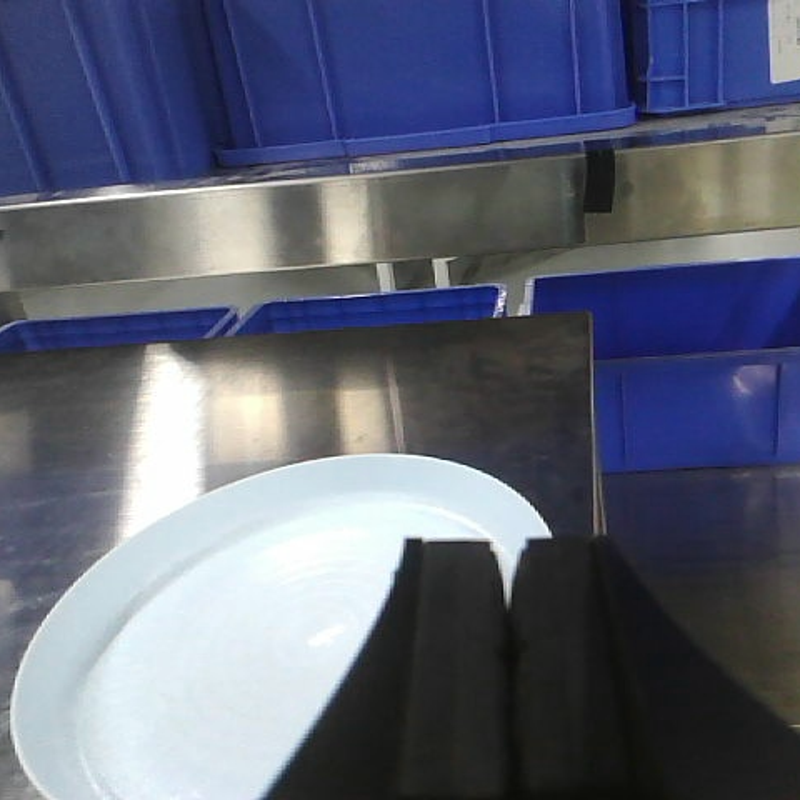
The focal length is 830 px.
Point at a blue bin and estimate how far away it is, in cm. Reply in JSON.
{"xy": [327, 79], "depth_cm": 62.4}
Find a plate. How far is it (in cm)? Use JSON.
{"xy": [182, 667], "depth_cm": 29.2}
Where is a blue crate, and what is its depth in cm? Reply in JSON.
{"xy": [734, 362], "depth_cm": 103.8}
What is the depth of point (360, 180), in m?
0.532
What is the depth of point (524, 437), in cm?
41.5
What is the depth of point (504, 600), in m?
0.100
